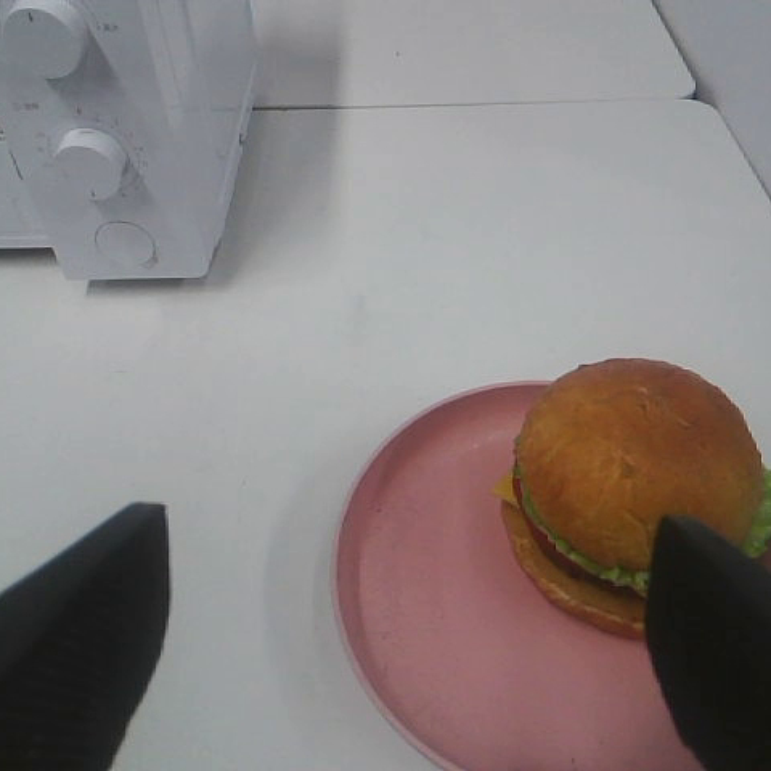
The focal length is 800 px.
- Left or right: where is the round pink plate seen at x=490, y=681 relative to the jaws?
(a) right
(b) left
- a
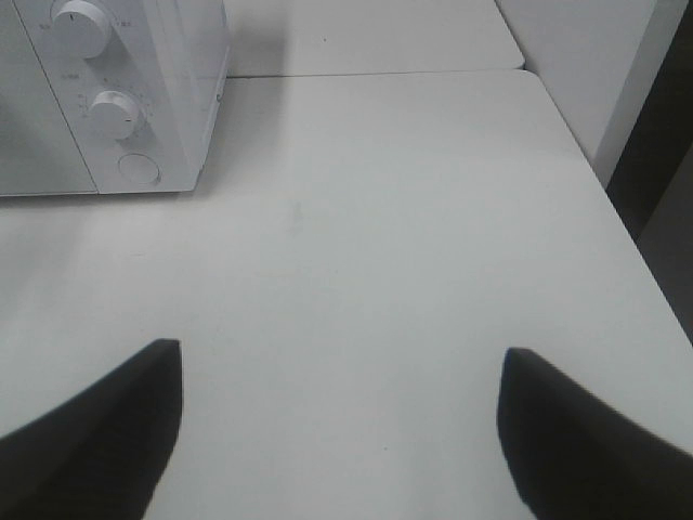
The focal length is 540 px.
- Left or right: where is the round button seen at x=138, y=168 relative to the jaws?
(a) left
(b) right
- a
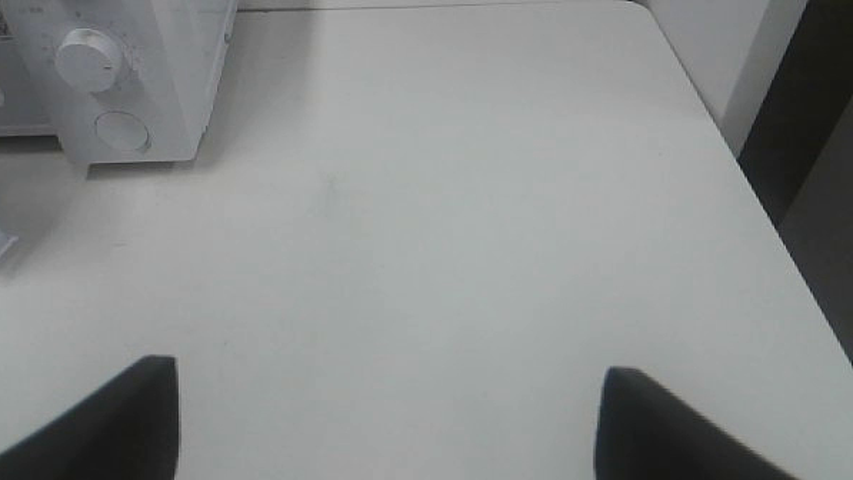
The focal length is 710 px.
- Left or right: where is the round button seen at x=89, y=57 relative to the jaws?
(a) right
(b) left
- b
